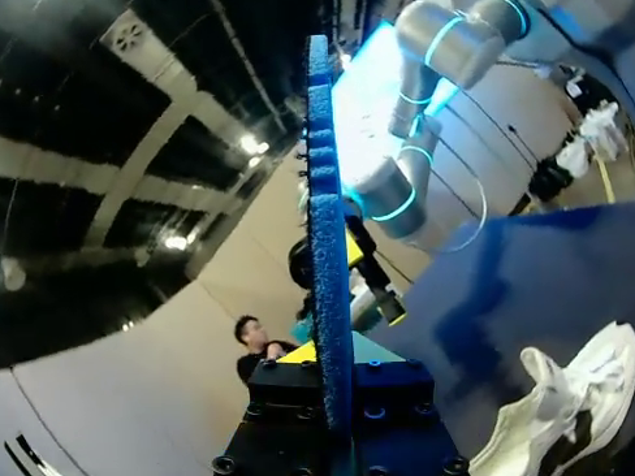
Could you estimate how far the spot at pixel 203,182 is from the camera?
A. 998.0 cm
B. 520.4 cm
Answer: B
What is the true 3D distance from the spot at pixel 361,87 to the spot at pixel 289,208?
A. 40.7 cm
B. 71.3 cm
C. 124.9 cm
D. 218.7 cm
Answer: C
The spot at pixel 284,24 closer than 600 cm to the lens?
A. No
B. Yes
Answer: B
